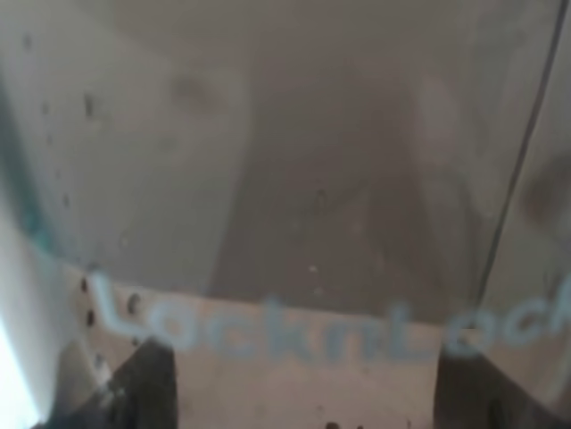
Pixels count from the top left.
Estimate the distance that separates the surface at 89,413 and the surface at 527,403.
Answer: About 7.3cm.
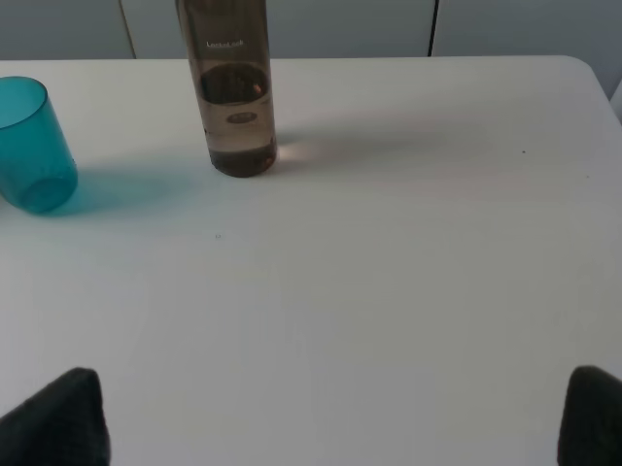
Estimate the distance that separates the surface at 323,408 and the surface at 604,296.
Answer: About 22.4cm.
